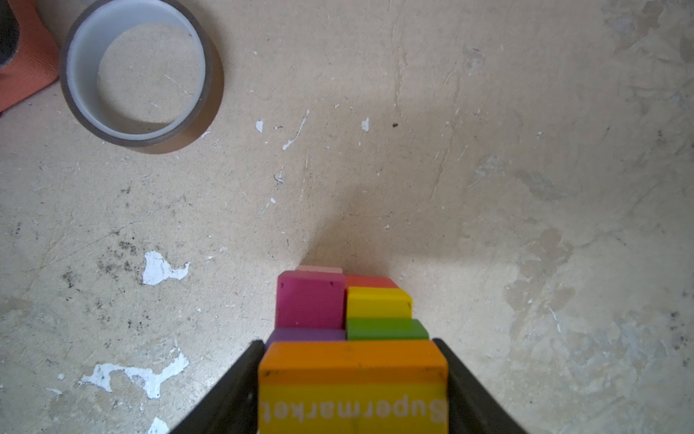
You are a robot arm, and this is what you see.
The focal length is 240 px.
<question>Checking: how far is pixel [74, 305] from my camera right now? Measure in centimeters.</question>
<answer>16.0 cm</answer>
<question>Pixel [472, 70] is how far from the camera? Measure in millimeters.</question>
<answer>169 mm</answer>
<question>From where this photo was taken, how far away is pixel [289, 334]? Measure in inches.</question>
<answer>3.8 in</answer>
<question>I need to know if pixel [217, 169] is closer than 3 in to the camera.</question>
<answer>nope</answer>
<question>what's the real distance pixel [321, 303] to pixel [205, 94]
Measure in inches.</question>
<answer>5.4 in</answer>
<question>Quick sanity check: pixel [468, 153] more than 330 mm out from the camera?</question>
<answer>nope</answer>
